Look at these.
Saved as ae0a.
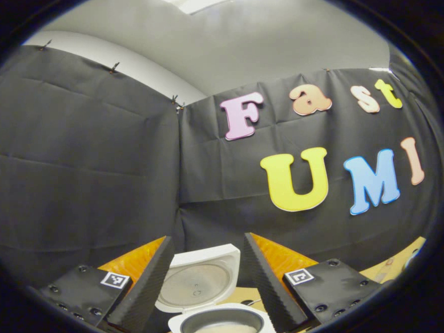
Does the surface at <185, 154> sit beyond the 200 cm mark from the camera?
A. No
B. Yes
A
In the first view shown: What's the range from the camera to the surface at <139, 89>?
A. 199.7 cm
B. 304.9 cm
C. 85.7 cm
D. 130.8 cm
C
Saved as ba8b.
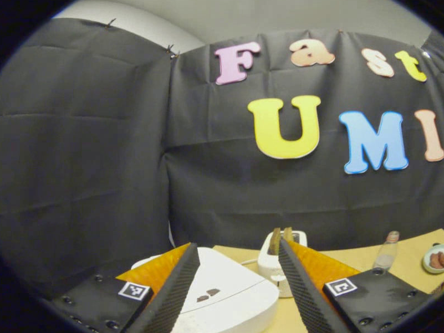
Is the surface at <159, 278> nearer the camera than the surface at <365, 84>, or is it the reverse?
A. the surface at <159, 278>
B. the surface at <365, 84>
A
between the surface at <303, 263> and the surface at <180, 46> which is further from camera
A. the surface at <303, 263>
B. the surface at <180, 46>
B
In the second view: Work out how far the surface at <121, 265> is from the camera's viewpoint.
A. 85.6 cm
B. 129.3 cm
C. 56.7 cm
C
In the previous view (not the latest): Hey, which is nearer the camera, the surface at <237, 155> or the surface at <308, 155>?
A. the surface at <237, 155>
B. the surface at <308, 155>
B
